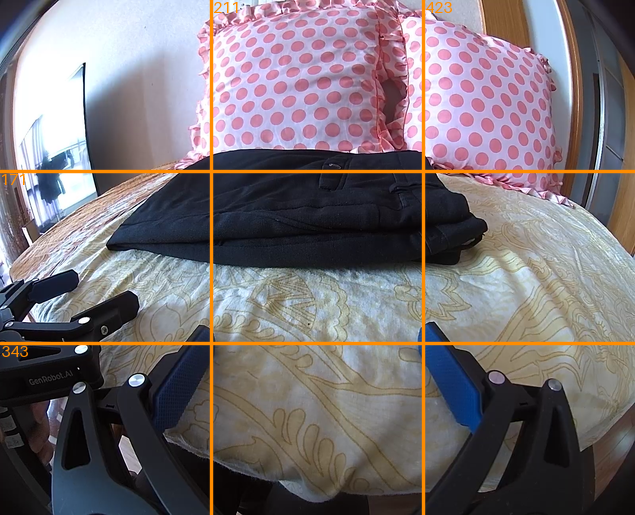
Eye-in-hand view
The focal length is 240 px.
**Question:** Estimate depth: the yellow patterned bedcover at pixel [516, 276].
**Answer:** ~13.7 cm

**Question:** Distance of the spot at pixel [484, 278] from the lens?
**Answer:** ~14.5 cm

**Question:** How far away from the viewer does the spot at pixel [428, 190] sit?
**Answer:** ~18.2 cm

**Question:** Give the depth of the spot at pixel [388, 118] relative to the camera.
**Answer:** ~47.6 cm

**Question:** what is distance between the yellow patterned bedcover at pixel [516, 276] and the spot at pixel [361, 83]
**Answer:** ~44.8 cm

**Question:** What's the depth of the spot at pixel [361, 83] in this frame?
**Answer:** ~39.4 cm

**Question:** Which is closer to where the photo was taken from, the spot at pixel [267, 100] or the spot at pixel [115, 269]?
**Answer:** the spot at pixel [115, 269]

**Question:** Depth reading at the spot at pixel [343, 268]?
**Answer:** ~16.2 cm

